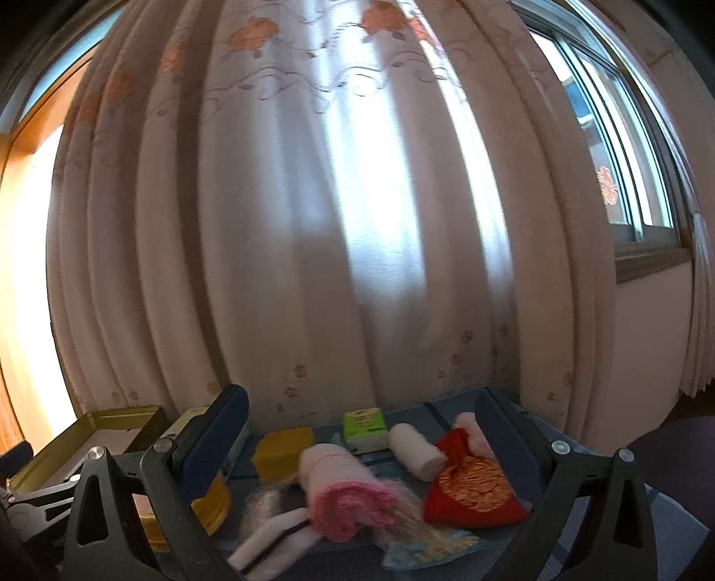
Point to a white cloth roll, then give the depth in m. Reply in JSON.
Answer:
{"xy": [416, 452], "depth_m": 0.230}

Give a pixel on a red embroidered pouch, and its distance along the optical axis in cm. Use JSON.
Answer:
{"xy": [474, 492], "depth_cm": 15.2}

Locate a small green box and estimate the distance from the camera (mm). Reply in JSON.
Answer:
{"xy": [364, 427], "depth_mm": 292}

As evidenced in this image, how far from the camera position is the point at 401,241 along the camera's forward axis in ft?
1.116

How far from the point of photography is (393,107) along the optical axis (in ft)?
1.000

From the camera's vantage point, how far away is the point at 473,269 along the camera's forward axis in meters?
0.345

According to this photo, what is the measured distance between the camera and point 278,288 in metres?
0.319

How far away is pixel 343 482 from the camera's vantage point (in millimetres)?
144

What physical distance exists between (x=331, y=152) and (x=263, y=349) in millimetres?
274

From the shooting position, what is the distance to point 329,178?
1.038 ft

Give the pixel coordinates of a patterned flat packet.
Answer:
[429,545]

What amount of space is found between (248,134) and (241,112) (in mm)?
41

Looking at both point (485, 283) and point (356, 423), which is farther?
point (485, 283)

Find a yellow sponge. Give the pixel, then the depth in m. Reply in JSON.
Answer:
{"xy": [283, 452], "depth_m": 0.225}

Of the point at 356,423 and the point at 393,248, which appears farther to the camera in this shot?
the point at 393,248

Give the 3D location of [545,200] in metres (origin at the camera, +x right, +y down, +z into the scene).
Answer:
(0.200, -0.115, 0.233)

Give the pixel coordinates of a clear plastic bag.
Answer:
[264, 505]

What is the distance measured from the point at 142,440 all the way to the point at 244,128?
42.4 centimetres

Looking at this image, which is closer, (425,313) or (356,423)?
(356,423)

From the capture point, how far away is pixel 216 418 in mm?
79

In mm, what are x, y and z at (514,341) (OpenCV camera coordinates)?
(241, 54, 383)

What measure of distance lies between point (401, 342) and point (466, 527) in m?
0.250

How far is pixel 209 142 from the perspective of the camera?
27.7cm
